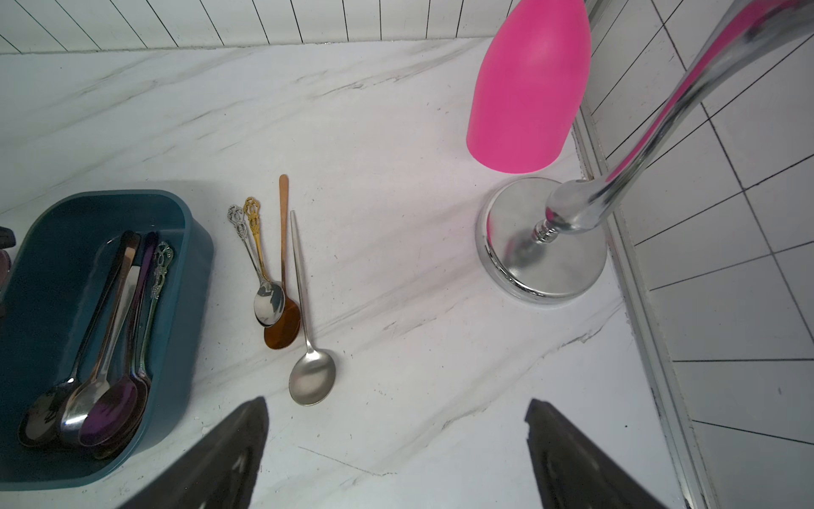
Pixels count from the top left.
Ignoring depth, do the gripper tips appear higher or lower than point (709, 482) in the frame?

higher

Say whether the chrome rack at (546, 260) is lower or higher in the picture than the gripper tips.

higher

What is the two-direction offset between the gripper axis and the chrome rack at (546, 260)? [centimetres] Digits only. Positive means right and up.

(17.0, -6.3)

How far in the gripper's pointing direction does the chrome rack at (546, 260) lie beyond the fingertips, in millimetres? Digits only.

226

